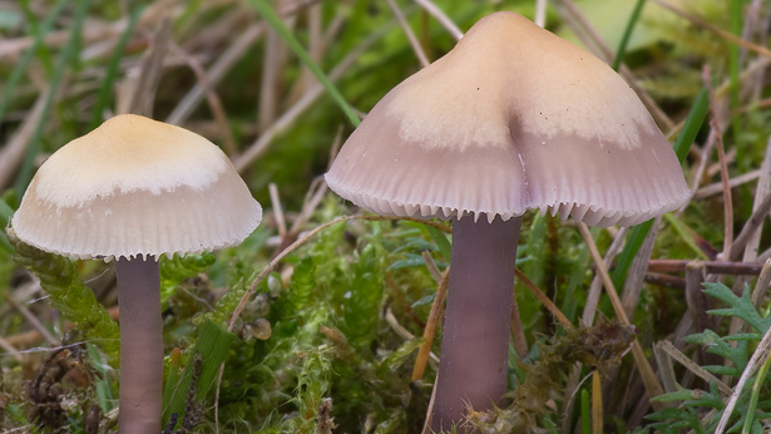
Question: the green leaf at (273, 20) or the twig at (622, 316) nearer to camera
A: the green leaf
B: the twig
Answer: B

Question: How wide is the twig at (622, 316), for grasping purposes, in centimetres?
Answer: 0.1 cm

